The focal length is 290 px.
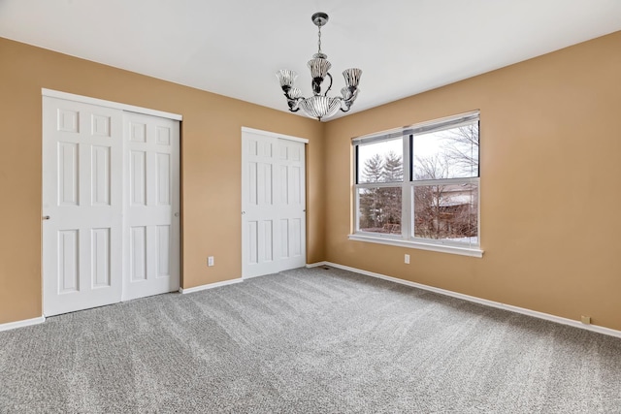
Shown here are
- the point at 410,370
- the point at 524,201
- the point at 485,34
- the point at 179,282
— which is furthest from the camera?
the point at 179,282

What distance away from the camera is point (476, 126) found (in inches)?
130

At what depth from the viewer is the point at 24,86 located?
8.54 feet

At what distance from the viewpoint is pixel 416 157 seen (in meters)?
3.90

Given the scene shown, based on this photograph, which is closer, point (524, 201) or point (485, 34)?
point (485, 34)

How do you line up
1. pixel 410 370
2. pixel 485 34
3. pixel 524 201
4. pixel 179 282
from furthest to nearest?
pixel 179 282, pixel 524 201, pixel 485 34, pixel 410 370

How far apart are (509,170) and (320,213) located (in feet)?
9.47

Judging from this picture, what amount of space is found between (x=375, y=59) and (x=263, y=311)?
2804mm

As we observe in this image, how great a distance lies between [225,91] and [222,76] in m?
0.50

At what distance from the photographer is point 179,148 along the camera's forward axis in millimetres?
3588

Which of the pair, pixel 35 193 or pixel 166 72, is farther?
pixel 166 72

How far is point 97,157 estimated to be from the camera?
2998 mm

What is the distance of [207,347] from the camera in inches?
88.0

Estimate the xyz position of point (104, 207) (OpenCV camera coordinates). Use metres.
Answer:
(-2.19, 0.01, 3.04)

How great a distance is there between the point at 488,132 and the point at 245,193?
3.13m

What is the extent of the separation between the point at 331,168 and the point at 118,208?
3.17 m

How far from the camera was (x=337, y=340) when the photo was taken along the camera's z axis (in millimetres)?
2359

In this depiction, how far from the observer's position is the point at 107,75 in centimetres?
301

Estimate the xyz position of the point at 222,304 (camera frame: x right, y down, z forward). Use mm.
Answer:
(-962, 1073, 3127)

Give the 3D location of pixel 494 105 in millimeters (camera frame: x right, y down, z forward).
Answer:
(1972, -1093, 3062)

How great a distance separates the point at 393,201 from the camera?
4160 mm

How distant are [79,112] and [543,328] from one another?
4.89 m

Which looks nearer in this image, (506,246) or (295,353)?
(295,353)
